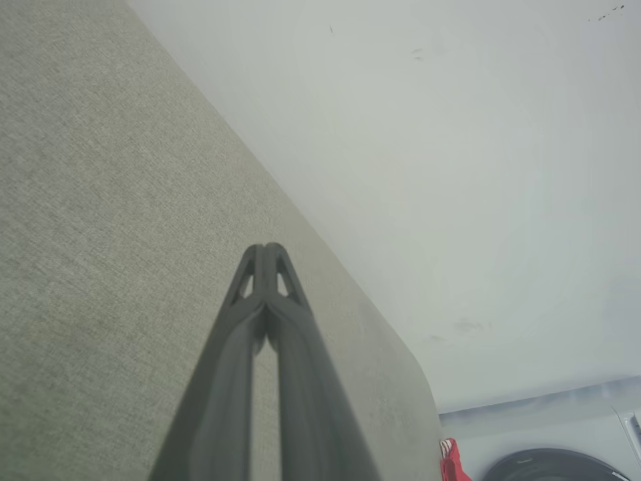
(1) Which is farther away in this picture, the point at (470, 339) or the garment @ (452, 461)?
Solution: the point at (470, 339)
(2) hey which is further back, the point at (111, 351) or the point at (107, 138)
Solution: the point at (107, 138)
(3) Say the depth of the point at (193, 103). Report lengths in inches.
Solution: 13.4 inches
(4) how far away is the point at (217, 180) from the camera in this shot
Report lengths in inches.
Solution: 12.0 inches
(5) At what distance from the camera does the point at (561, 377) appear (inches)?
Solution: 45.1 inches
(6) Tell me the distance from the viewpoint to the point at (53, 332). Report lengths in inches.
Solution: 5.3 inches
